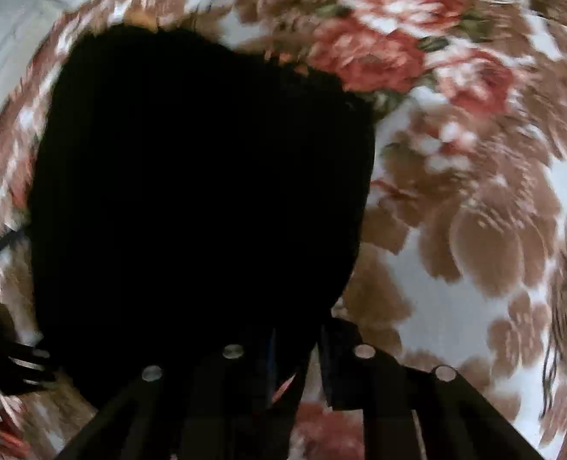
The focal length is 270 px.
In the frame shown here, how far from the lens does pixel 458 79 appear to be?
206 mm

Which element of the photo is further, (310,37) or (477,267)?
(310,37)

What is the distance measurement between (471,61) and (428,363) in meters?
0.332

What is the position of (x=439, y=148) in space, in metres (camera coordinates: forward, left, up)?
(0.204, -0.142, 0.077)

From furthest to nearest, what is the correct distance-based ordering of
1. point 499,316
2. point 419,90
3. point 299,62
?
point 299,62, point 419,90, point 499,316

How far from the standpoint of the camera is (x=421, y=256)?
193mm

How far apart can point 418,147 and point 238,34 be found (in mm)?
279

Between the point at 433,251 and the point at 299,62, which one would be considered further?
the point at 299,62

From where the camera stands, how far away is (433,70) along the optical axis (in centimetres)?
21.4

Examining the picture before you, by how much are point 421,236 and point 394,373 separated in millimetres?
161

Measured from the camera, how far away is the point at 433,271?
0.189 metres

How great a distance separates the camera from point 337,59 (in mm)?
245

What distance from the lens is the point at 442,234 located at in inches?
7.60

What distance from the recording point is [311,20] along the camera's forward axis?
0.266m

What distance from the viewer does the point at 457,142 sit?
0.658ft

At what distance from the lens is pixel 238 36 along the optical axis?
28.3 centimetres

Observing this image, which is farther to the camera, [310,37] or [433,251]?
[310,37]

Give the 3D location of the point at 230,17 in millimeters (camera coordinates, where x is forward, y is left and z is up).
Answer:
(290, 84, 313)

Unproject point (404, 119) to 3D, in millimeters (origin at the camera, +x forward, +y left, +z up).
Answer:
(207, -108, 101)

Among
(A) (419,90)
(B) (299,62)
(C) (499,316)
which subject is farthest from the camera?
(B) (299,62)

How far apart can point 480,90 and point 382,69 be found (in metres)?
0.116

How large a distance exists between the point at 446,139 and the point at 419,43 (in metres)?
0.150

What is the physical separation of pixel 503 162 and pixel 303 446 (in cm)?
32.8
